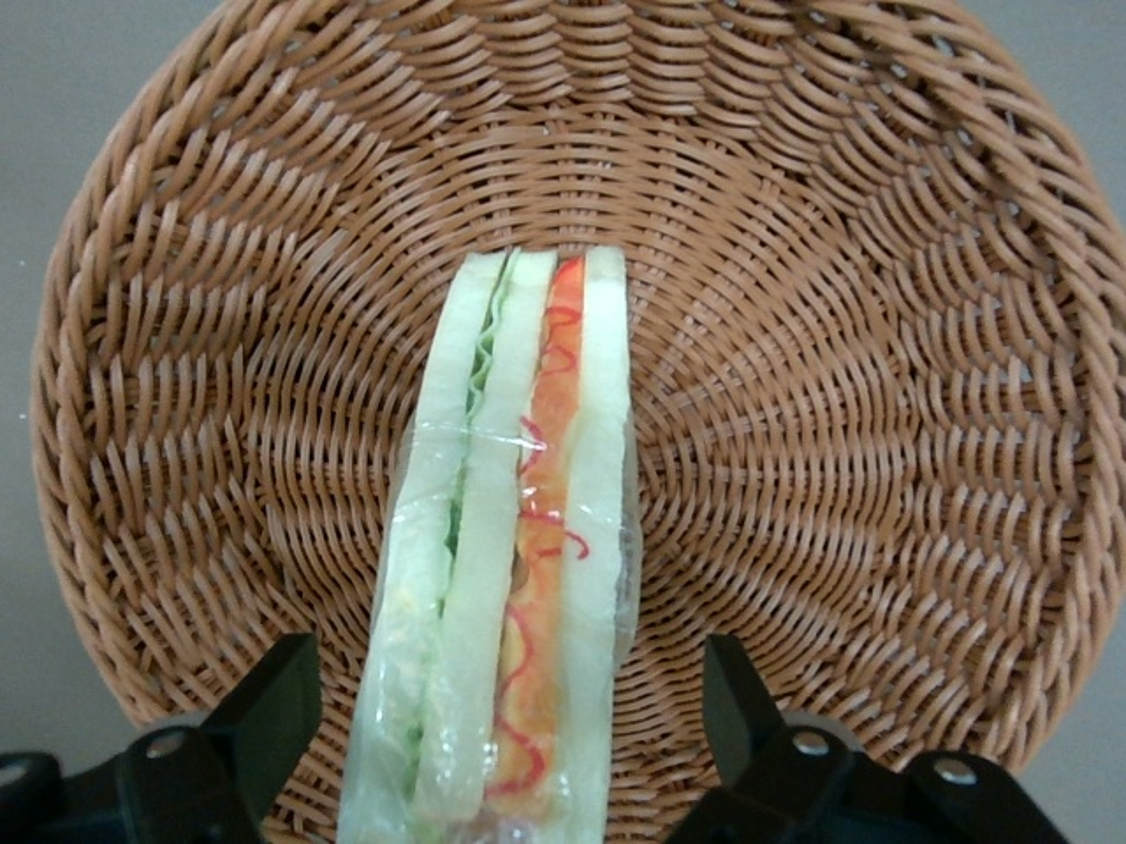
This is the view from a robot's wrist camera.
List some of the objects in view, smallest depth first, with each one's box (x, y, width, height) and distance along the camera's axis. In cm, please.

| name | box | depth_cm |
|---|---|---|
| wrapped sandwich | [338, 248, 301, 596] | 13.5 |
| brown wicker basket | [33, 0, 1093, 840] | 21.0 |

